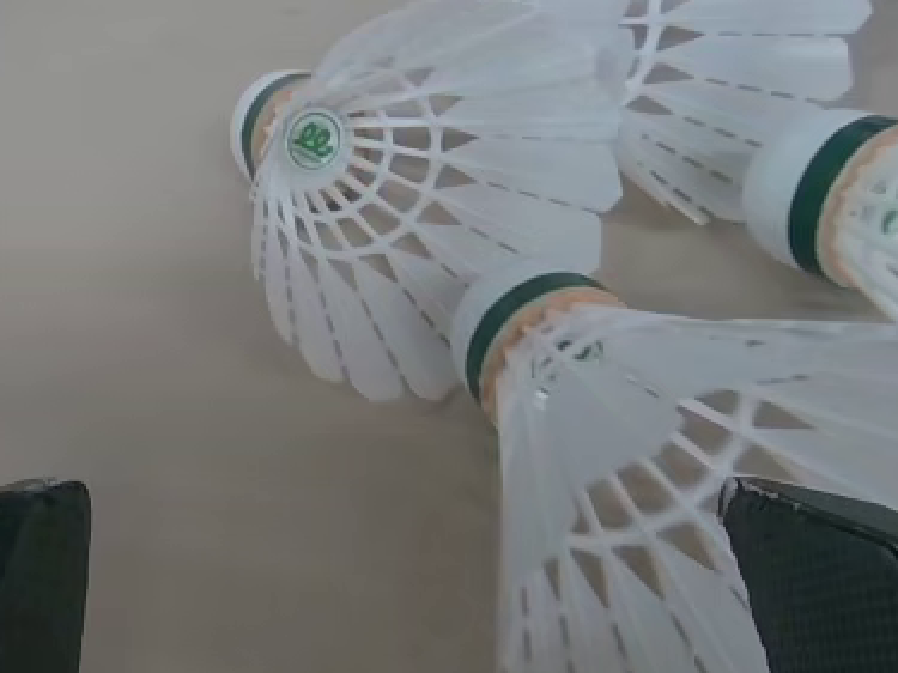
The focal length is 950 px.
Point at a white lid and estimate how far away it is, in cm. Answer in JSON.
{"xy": [772, 183], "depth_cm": 14.7}
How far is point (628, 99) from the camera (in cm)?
16.4
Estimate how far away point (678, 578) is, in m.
0.12
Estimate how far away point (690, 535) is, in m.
0.12
